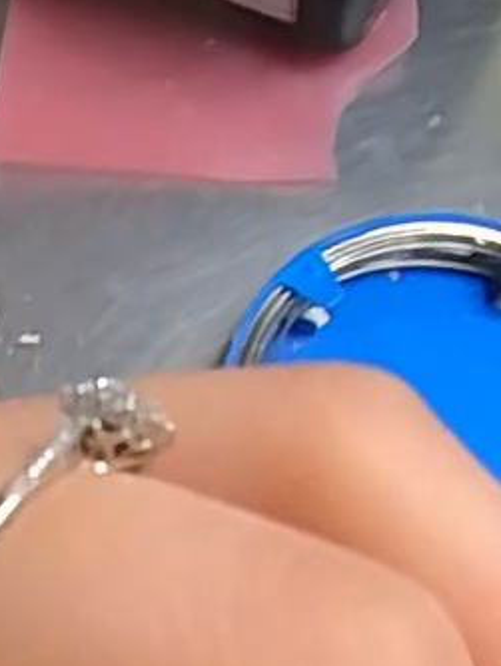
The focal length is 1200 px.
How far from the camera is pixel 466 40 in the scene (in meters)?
0.268

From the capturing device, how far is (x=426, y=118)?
258mm

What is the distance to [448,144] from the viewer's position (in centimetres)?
25.6

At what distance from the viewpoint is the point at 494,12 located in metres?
0.274

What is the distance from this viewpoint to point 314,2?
242 mm

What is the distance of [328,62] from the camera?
0.257 m

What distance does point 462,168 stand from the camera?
0.254 meters

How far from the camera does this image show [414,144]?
0.839ft
